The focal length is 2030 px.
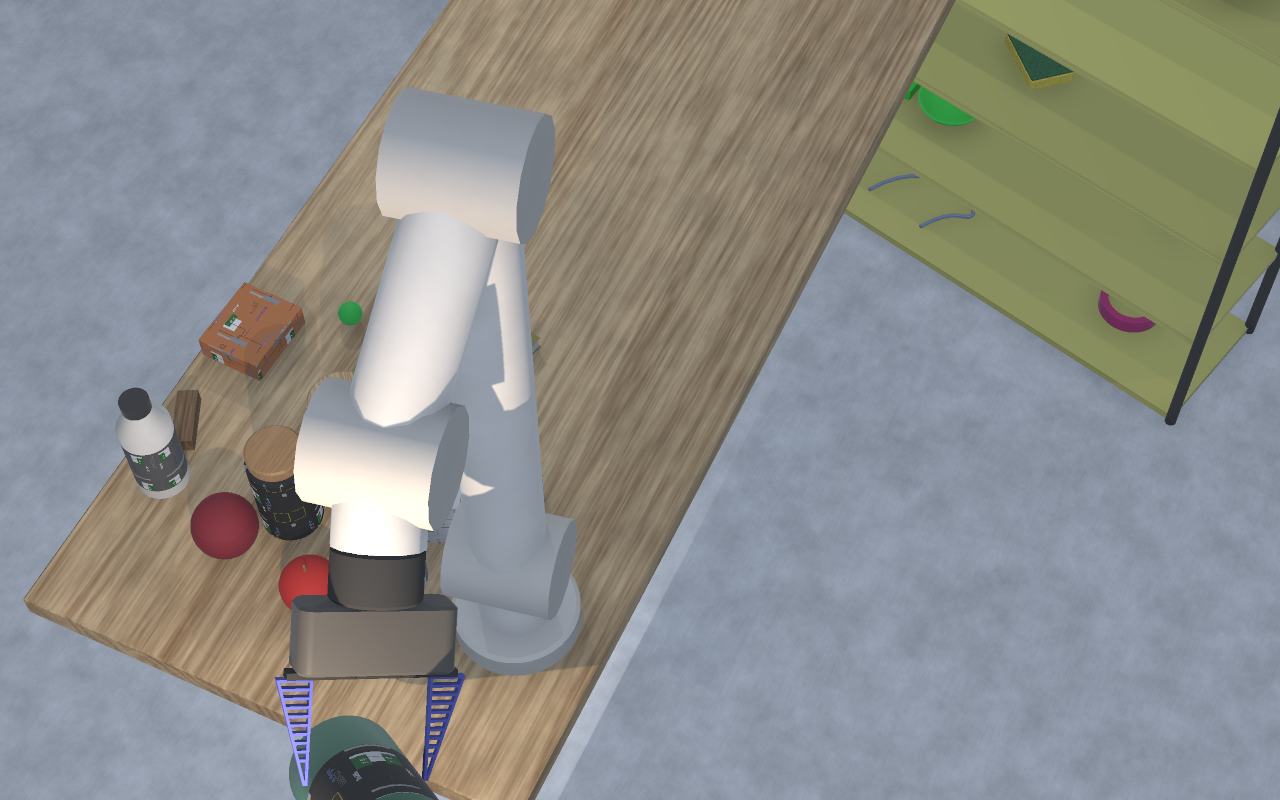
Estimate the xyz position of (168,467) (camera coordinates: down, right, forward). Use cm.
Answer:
(6.7, -47.1, 203.1)

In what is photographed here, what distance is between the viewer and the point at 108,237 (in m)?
3.307

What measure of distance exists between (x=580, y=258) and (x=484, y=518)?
537 mm

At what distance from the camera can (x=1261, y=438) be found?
3062 millimetres

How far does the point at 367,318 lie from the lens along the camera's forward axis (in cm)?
219.1

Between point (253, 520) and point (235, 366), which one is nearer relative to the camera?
point (253, 520)

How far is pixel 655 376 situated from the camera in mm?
2144

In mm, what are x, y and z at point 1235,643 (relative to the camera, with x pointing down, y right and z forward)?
(344, 842, 2873)

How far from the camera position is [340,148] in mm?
3405

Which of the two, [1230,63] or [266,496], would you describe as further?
[1230,63]

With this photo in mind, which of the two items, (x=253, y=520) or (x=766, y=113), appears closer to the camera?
(x=253, y=520)

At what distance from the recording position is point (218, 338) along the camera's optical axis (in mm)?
2144

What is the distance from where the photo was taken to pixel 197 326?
3206mm

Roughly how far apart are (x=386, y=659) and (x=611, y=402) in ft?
2.196

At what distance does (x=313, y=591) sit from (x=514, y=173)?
0.692 meters

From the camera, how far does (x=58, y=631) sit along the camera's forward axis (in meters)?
2.911

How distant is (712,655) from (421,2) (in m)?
1.371
